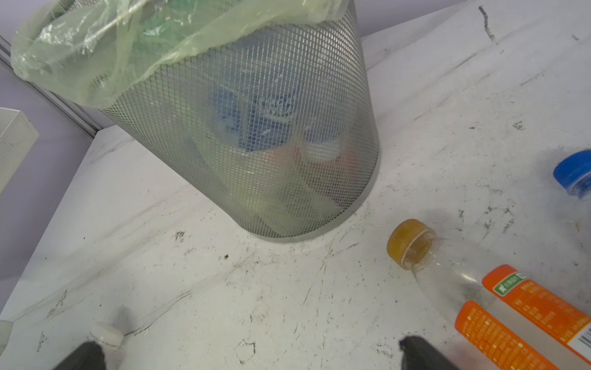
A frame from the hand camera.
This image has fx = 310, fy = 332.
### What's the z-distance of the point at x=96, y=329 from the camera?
I'd estimate 13.7 inches.

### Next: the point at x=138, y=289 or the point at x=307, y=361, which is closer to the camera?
The point at x=307, y=361 is in front.

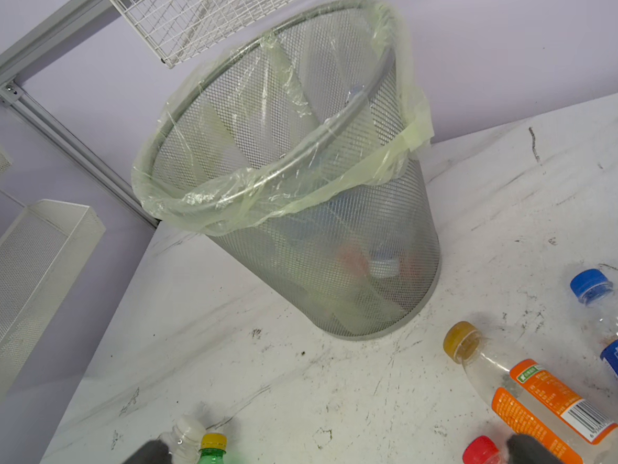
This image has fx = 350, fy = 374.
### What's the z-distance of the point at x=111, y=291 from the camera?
I'd estimate 32.5 inches.

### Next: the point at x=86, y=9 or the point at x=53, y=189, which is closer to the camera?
The point at x=86, y=9 is in front.

